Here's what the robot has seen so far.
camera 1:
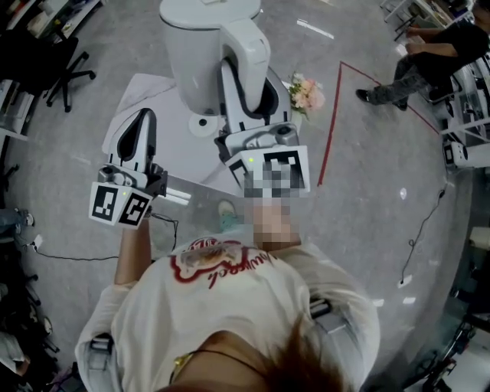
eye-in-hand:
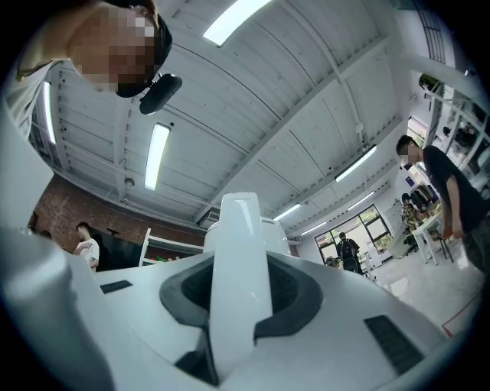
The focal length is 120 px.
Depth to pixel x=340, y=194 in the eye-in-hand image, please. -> 3.41m
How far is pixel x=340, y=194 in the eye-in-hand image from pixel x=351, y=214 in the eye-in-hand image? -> 2.54m
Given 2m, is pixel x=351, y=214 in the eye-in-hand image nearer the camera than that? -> no
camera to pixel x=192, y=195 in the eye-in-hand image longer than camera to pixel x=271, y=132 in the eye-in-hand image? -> yes
